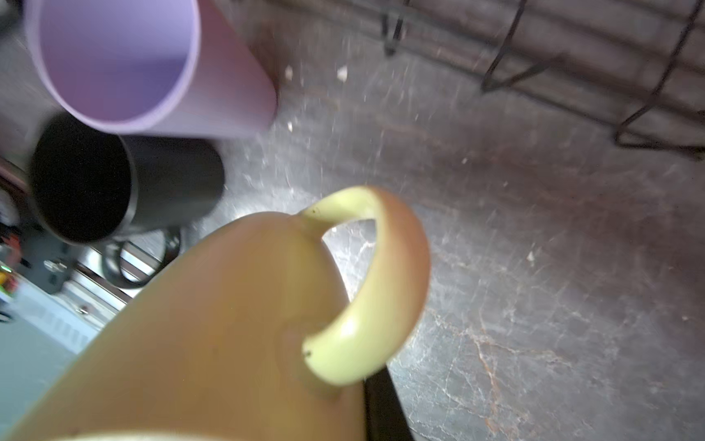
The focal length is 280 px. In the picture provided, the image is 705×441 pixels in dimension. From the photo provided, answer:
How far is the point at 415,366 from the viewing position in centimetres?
26.3

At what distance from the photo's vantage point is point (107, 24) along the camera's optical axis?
0.490ft

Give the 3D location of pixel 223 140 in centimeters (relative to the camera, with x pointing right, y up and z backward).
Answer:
(-12.1, 7.0, -25.4)

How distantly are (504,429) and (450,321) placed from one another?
0.347 feet

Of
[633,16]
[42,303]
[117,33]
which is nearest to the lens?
[117,33]

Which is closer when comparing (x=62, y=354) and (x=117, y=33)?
(x=117, y=33)

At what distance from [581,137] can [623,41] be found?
0.236ft

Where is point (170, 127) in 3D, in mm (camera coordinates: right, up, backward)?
(-94, 45, -140)

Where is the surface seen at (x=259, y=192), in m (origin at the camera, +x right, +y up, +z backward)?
(-0.088, 0.025, -0.257)

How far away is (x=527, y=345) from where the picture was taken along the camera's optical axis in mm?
250

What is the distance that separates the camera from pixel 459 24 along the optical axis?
0.726 ft

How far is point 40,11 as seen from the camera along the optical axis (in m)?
0.126

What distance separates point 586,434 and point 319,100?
36.3 centimetres

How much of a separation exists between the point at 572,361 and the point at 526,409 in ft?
0.188

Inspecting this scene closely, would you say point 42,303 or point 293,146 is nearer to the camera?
point 293,146

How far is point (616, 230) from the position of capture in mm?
231

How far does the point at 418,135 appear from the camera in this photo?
0.776 feet

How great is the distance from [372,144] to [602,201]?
7.67 inches

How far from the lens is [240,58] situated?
0.543ft

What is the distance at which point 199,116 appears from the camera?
14.9cm

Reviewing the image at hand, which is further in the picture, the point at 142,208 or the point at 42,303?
the point at 42,303

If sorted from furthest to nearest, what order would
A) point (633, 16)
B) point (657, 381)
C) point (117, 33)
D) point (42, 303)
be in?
point (42, 303)
point (657, 381)
point (633, 16)
point (117, 33)

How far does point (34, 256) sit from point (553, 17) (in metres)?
0.517
